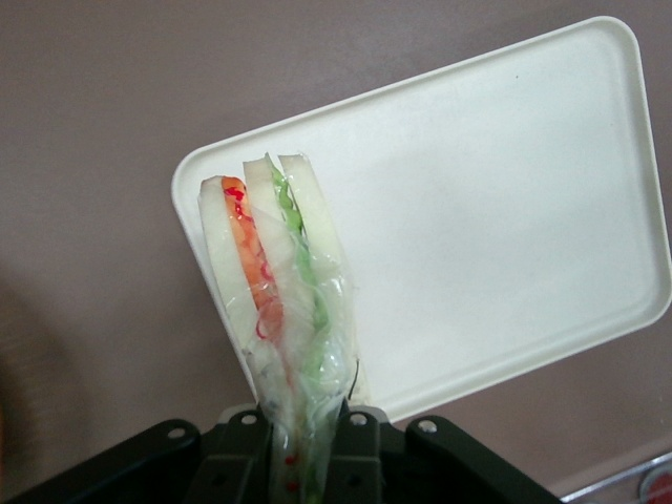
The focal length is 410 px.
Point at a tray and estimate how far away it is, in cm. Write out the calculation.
Pixel: (488, 181)
Endpoints: (392, 85), (492, 384)
Span in pixels = √((492 - 392)² + (384 - 85)²) = 315 px
Physical span ≈ 27.4 cm
Depth = focal length · physical span / span in pixels = 410 · 27.4 / 315 = 35.7 cm
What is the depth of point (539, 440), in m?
0.391
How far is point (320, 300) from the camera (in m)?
0.142
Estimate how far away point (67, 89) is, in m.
0.291
